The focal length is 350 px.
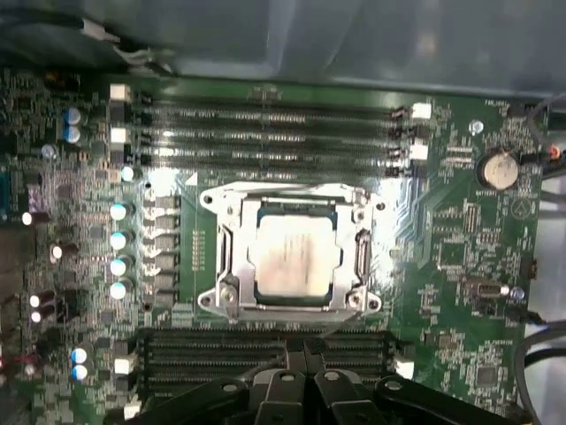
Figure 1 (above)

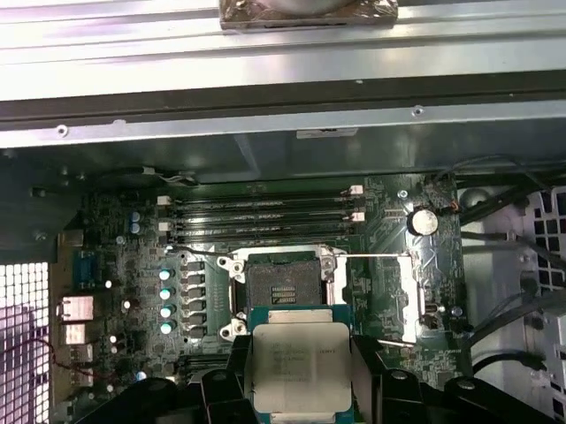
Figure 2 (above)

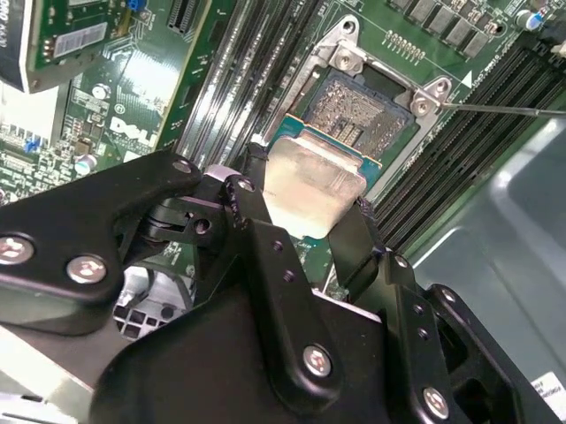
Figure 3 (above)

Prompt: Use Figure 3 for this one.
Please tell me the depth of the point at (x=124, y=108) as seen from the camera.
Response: 7.1 inches

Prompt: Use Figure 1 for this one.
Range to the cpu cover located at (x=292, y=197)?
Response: 7.4 inches

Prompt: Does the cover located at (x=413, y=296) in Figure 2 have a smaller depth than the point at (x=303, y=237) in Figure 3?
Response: No

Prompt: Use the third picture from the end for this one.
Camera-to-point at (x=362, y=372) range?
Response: 7.9 inches

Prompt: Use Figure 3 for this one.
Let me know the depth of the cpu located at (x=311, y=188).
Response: 5.7 inches

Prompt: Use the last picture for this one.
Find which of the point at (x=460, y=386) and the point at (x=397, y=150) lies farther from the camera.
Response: The point at (x=397, y=150)

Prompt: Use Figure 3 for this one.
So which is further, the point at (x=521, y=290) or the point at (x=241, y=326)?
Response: The point at (x=521, y=290)

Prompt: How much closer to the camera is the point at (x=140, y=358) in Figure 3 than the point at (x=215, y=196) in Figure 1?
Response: 5.2 inches

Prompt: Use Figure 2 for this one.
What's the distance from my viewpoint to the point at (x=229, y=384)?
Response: 4.2 inches

